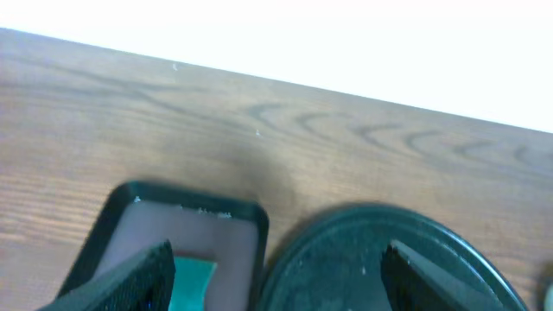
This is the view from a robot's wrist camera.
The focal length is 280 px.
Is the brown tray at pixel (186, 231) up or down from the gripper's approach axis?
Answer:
Down
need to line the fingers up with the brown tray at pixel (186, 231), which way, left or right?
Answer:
Left
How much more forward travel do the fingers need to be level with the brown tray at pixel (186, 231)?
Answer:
20.1 centimetres
